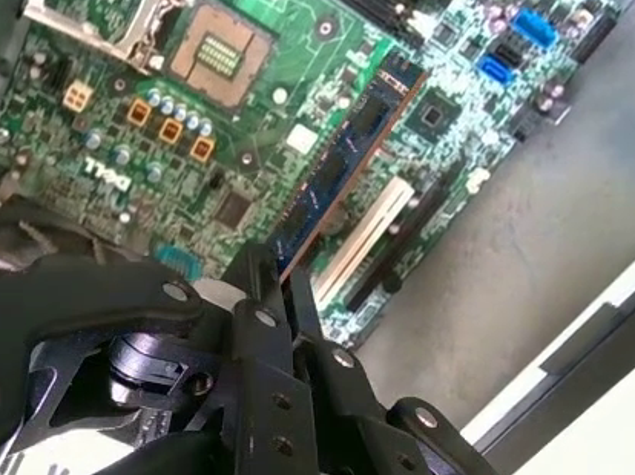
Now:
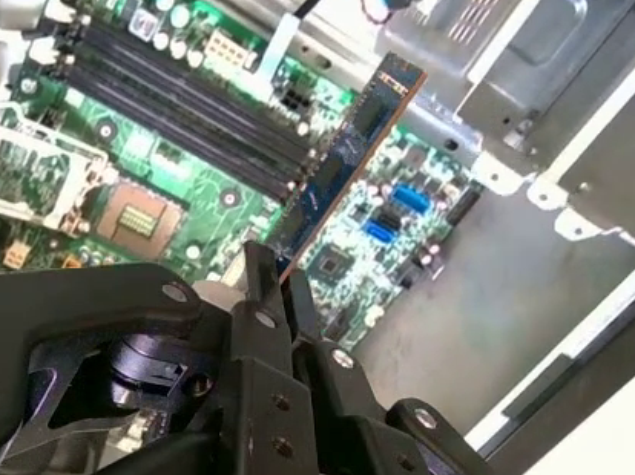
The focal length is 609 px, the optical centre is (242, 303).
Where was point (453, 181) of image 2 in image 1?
[585, 6]
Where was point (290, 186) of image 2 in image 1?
[398, 9]
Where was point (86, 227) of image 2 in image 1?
[159, 63]
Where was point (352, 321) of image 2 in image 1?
[452, 186]
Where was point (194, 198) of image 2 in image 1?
[285, 27]
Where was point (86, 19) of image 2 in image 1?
out of view
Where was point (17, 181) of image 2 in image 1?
[82, 2]
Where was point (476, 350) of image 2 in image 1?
[634, 173]
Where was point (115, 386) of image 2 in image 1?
on the gripper
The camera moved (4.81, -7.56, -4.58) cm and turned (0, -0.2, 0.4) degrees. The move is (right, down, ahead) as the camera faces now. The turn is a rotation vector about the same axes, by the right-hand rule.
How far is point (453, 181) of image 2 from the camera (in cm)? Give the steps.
Same point in image 1: (585, 6)
Lens distortion: small
Without the rotation = (585, 6) rotated by (0, 0.2, -0.4) degrees = (586, 3)
Shift in y = 3 - 181 = -178 px
Pixels from centre = 3 - 303 = -300 px
Depth = (focal length · move down - pixels from centre · move ahead) / shift = (609 · (-7.56) - (-300) · (-4.58)) / (-178) = (-4604.04 - 1374) / (-178) = -5978.04 / (-178) = 33.6 cm
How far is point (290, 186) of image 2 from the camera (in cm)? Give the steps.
Same point in image 1: (398, 9)
Lens distortion: small
Without the rotation = (398, 9) rotated by (0, 0.2, -0.4) degrees = (398, 8)
Shift in y = 8 - 186 = -178 px
Pixels from centre = 8 - 303 = -295 px
Depth = (focal length · move down - pixels from centre · move ahead) / shift = (609 · (-7.56) - (-295) · (-4.58)) / (-178) = (-4604.04 - 1351.1) / (-178) = -5955.14 / (-178) = 33.5 cm
